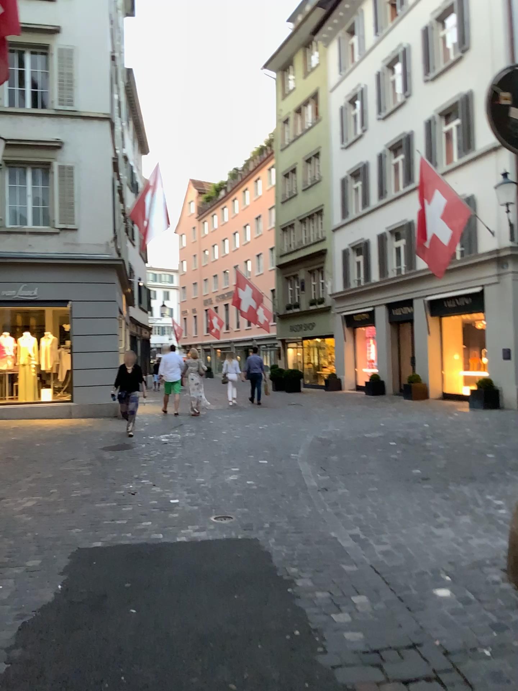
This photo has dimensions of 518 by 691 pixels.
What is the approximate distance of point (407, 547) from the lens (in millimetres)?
3887

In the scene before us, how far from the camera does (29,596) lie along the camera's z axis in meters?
3.22

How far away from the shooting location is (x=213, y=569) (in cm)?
359

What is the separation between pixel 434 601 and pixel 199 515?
2.25 metres

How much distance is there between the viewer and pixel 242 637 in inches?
108

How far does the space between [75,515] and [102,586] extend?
154 centimetres

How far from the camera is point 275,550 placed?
3.96 m

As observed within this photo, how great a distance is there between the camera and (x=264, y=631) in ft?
9.14

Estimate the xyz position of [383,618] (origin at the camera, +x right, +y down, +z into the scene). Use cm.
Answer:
(64, 142, 291)

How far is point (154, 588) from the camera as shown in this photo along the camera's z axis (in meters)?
3.31

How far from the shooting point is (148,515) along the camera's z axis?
4.82 m

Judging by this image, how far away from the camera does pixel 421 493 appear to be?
4957 millimetres

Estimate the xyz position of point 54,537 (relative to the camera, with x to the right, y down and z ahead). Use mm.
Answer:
(-1512, 1476, 4250)

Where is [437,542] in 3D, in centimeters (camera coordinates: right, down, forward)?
(123, 140, 393)
